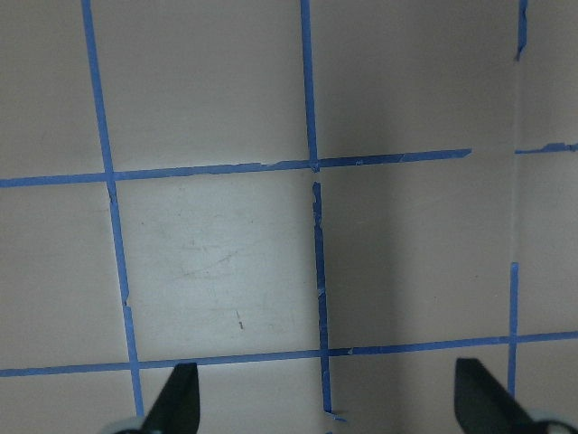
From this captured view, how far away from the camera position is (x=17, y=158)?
483mm

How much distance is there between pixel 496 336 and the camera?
21.07 inches

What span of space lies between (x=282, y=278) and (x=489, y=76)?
0.339 m

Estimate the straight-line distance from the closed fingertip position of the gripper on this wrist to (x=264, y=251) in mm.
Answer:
351

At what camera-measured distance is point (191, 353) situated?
0.528 metres

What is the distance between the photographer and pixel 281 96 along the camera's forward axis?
479mm

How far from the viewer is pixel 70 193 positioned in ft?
1.612

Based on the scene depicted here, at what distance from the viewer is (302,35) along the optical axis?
468 mm

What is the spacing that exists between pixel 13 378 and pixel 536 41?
754mm

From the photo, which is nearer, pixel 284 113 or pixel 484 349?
pixel 284 113

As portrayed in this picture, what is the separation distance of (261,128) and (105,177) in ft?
0.630

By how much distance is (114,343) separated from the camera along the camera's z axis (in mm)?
523

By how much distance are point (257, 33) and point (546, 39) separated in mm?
330

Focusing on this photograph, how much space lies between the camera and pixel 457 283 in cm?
52.2

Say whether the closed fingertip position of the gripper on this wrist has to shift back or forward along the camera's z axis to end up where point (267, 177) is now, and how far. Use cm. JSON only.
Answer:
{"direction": "forward", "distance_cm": 33.3}

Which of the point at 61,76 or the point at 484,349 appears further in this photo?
the point at 484,349

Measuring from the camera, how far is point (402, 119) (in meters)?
0.486

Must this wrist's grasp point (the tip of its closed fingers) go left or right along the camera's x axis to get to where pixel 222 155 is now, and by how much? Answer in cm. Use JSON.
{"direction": "left", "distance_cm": 9.4}

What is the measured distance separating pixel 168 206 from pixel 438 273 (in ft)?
1.114

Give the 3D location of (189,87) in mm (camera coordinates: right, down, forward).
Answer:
(-118, -147, 475)

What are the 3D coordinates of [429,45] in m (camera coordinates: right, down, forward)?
(0.155, -0.193, 0.473)

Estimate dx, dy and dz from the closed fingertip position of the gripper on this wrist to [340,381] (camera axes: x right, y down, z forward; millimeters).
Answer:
(50, 154, 379)

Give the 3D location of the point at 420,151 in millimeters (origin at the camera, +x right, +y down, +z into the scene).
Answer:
(150, -76, 493)

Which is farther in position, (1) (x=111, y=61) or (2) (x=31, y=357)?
(2) (x=31, y=357)

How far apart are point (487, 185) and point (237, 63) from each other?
328mm
